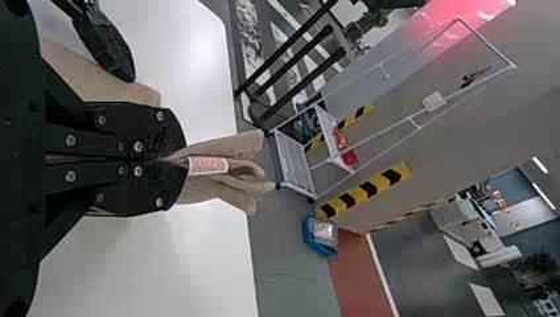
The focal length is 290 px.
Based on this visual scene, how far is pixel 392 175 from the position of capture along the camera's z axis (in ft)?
6.595

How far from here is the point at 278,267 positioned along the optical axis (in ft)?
5.586

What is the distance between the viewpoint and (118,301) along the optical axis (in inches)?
11.45

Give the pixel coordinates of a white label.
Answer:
(208,164)

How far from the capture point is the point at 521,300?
8980 mm

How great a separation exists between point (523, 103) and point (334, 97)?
136.6 centimetres

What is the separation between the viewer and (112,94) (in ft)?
1.295

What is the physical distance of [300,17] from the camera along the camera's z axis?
6.180 meters

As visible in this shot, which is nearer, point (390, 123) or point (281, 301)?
point (281, 301)

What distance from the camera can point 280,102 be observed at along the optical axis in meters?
2.378

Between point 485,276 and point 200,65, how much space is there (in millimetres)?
8676

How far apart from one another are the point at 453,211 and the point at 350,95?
5027mm

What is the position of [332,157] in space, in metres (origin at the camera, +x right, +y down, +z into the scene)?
(0.319, 0.004, 1.918)

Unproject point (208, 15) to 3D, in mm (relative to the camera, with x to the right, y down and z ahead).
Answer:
(-219, -408, 818)

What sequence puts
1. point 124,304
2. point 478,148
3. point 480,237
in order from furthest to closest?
point 480,237, point 478,148, point 124,304

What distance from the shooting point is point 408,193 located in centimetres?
221.0

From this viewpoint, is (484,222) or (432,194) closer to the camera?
(432,194)

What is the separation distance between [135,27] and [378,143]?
1900 millimetres
